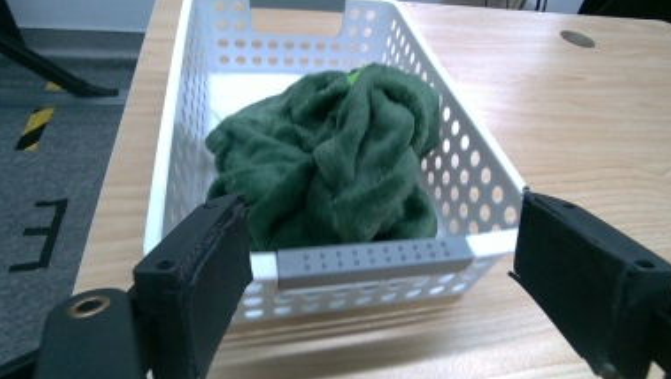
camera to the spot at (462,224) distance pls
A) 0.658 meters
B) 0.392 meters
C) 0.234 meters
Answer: C)
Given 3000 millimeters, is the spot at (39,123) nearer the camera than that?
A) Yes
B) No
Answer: A)
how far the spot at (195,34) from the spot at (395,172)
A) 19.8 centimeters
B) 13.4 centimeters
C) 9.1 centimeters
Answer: A)
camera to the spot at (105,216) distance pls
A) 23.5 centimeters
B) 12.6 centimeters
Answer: A)
